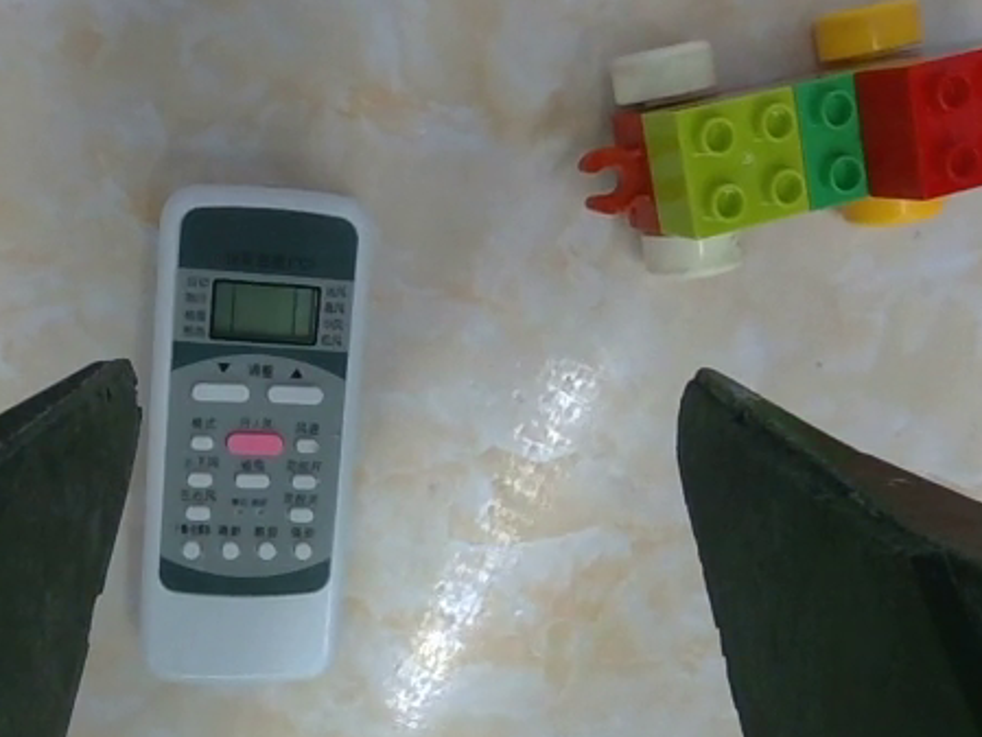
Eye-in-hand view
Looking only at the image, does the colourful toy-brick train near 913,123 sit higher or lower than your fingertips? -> Higher
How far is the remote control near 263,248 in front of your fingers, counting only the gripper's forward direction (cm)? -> Roughly 7.7 centimeters
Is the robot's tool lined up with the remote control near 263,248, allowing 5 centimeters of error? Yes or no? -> No
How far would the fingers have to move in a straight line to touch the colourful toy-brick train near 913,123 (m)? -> Roughly 0.145 meters
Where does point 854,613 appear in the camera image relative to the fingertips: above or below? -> Below
